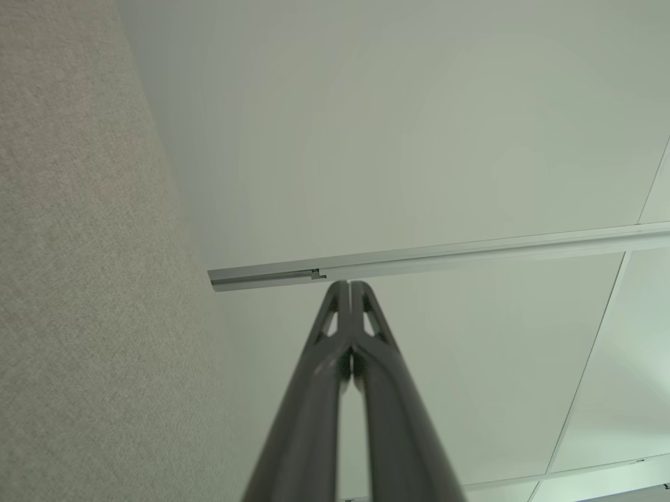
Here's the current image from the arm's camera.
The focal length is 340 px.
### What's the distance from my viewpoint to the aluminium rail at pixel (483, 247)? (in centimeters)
Roughly 74.5 cm.

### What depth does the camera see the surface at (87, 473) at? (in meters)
It's roughly 0.194 m from the lens.

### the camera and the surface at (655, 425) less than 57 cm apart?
nope

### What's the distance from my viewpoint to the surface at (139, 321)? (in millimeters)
270 mm, roughly.

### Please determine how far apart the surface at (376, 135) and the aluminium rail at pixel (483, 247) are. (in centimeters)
Close to 34.4 cm.

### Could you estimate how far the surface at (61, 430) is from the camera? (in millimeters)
Around 183 mm.

